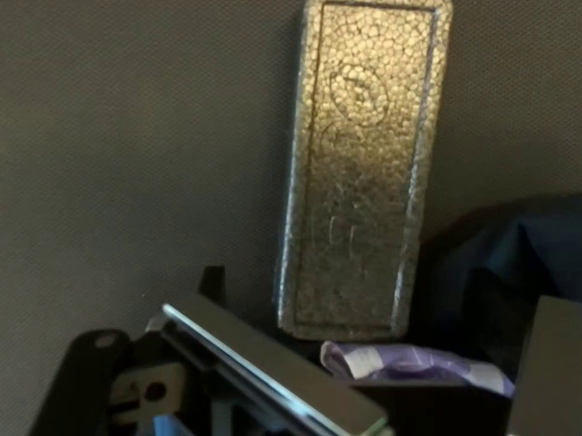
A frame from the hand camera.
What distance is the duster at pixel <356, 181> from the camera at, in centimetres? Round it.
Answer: 16 centimetres
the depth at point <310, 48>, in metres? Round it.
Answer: 0.15 metres
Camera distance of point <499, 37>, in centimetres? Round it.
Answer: 17 centimetres
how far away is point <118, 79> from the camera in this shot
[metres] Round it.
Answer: 0.17 metres
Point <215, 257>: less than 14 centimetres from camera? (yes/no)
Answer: no
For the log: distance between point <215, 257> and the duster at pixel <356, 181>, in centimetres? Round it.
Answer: 7 centimetres
